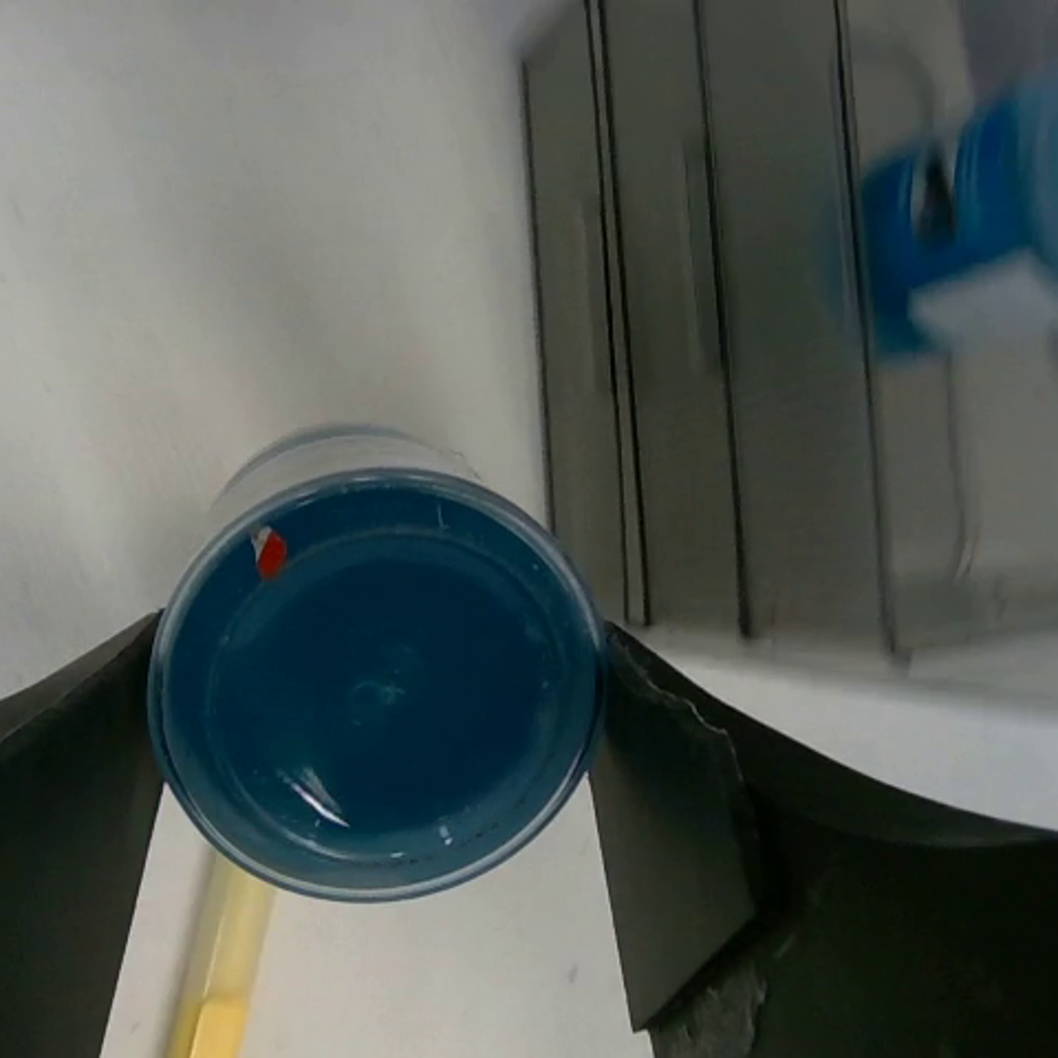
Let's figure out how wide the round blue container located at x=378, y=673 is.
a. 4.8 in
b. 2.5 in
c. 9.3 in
b. 2.5 in
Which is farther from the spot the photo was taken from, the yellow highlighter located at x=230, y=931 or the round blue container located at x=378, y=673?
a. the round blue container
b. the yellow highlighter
b. the yellow highlighter
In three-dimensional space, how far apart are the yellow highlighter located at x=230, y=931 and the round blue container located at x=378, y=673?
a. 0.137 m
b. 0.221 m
b. 0.221 m
